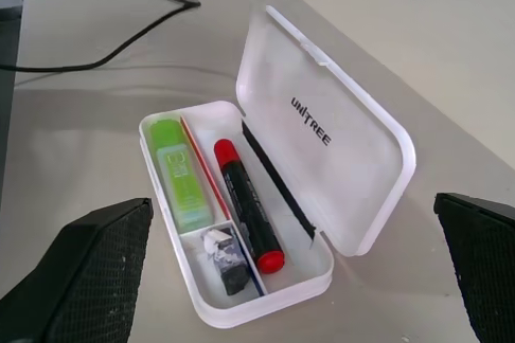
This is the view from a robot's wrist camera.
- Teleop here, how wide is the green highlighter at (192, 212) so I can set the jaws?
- roughly 2.3 cm
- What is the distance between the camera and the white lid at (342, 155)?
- roughly 24.8 cm
